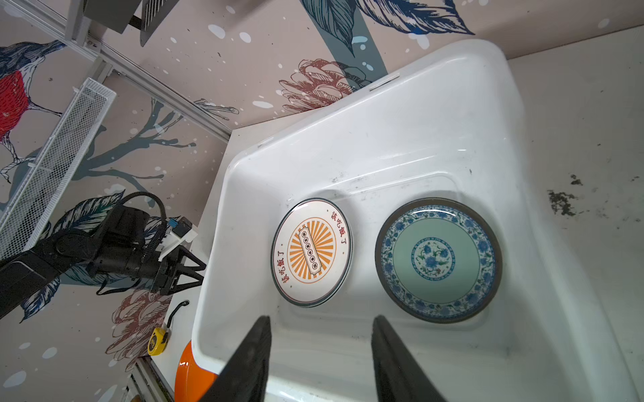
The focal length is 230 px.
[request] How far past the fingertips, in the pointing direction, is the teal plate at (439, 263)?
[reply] 16.8cm along the approach axis.
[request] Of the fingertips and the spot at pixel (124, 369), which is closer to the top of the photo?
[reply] The fingertips are closer to the top edge than the spot at pixel (124, 369).
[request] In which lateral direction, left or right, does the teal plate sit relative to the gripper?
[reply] For the teal plate, it's right.
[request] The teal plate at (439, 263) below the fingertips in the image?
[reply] No.
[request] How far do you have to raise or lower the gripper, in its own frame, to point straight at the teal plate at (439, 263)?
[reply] Move 12.1cm down.
